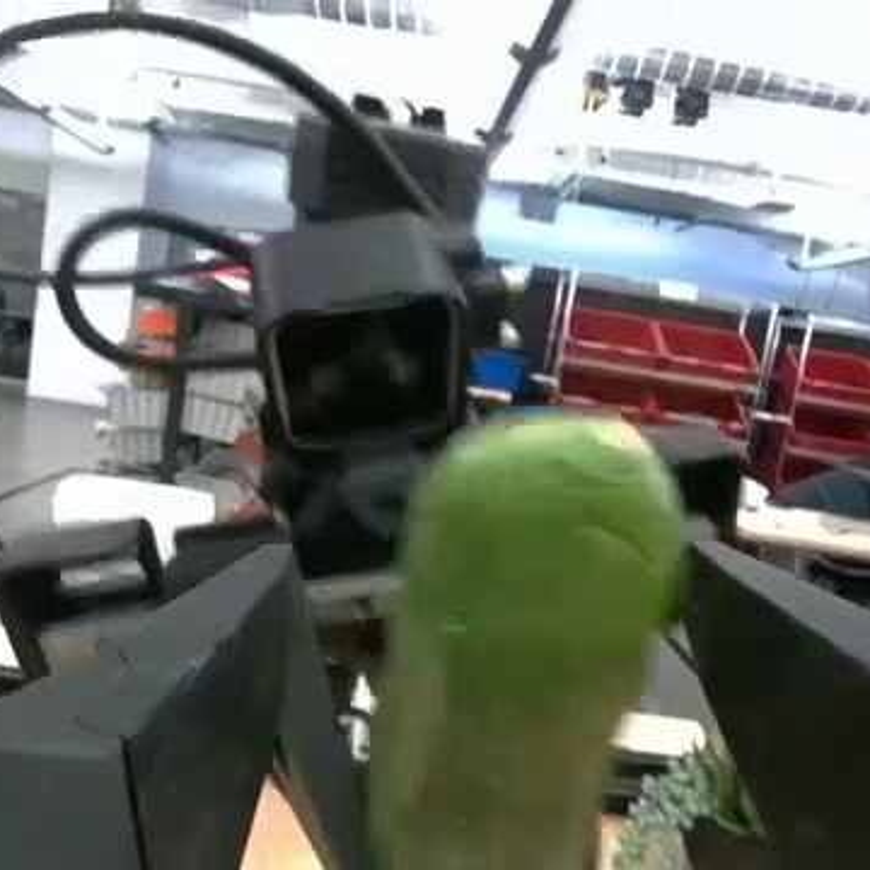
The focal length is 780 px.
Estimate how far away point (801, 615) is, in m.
0.079
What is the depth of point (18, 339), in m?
5.179
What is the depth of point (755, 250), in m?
4.582
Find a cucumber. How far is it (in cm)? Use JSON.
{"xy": [544, 530], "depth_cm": 9.2}
